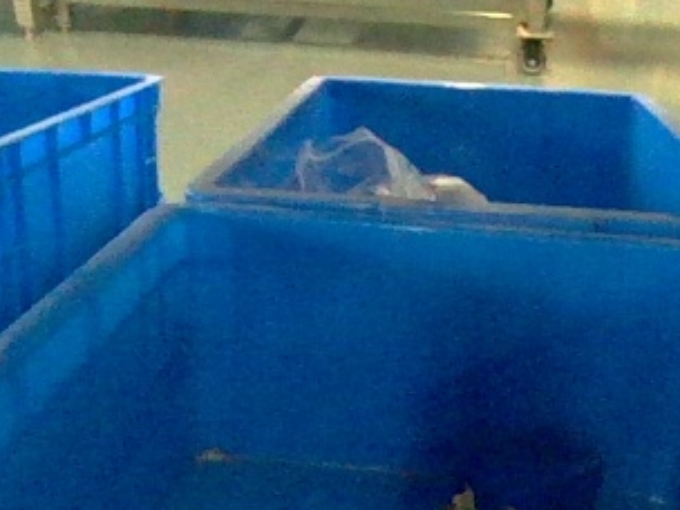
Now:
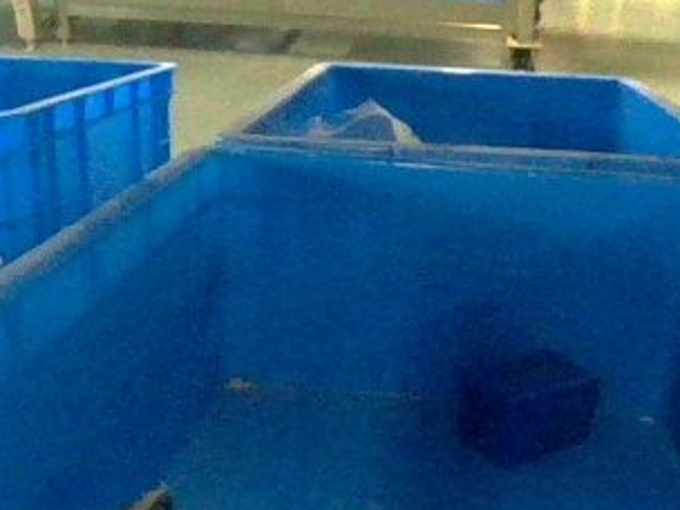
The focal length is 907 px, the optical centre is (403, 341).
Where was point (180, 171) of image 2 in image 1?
[137, 242]
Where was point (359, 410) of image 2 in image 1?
[341, 491]
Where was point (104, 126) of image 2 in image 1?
[79, 154]
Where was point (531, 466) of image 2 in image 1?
out of view
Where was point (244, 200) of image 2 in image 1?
[215, 262]
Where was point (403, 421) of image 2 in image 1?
[389, 505]
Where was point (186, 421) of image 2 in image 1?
out of view
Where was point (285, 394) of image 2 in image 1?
[261, 471]
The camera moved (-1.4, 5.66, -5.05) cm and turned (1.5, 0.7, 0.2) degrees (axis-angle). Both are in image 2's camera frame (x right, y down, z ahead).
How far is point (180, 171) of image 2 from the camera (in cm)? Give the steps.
Same point in image 1: (137, 242)
Lens distortion: small
Without the rotation = (137, 242) rotated by (-1.5, -0.7, -0.2) degrees = (125, 267)
Shift in y = 267 - 171 = 96 px
Pixels from centre = 267 - 341 = -74 px
Depth = (focal length * move down - pixels from centre * move ahead) / shift = (907 * 5.66 - (-74) * (-5.05)) / 96 = (5133.62 - 373.7) / 96 = 4759.92 / 96 = 49.6 cm
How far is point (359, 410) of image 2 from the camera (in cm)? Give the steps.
Same point in image 1: (341, 491)
Lens distortion: small
Without the rotation = (341, 491) rotated by (-1.5, -0.7, -0.2) degrees = (330, 516)
Shift in y = 516 - 410 = 106 px
Pixels from centre = 516 - 341 = 175 px
Depth = (focal length * move down - pixels from centre * move ahead) / shift = (907 * 5.66 - 175 * (-5.05)) / 106 = (5133.62 - (-883.75)) / 106 = 6017.37 / 106 = 56.8 cm
